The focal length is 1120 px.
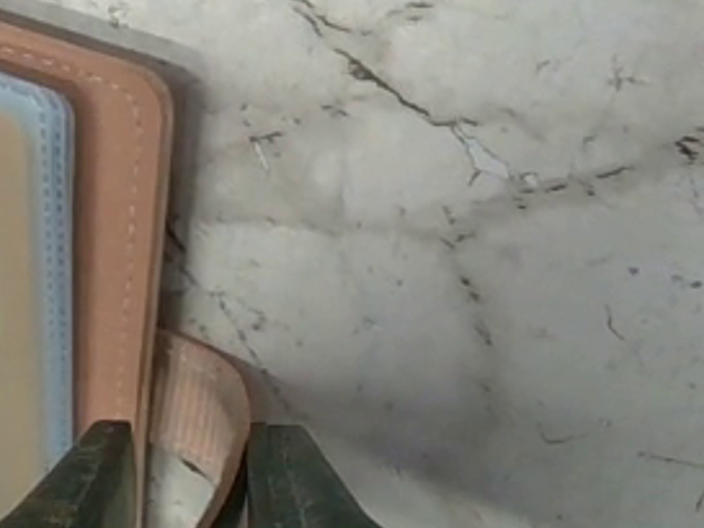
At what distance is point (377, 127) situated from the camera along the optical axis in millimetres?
135

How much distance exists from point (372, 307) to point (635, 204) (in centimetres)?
3.7

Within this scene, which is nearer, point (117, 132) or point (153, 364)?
point (117, 132)

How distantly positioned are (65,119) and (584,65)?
0.202 ft

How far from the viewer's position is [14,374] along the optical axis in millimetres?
161

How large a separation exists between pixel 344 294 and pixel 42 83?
1.85 inches

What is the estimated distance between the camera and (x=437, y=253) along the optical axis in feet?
0.456

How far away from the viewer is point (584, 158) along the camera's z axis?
0.126m

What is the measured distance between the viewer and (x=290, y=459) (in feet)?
0.408

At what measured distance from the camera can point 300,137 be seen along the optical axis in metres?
0.139

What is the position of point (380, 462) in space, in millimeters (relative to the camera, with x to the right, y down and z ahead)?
(4, 28, 157)

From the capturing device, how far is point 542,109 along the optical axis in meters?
0.126

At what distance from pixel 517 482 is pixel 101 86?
7.4 cm

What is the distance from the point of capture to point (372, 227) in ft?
0.462

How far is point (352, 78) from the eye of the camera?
5.23 inches

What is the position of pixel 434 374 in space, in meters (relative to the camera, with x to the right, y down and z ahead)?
(0.010, 0.015, 0.147)

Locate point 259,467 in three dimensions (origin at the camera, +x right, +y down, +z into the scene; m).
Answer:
(-0.010, 0.023, 0.123)

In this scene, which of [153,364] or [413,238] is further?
[153,364]

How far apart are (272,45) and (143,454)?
6.8 cm

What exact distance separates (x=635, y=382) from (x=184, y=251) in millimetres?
62
